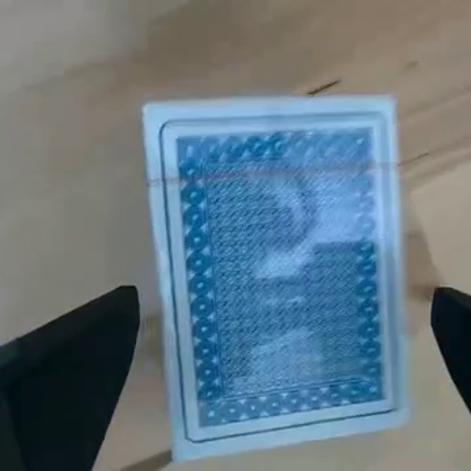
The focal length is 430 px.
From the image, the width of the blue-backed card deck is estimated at 6.2 cm.
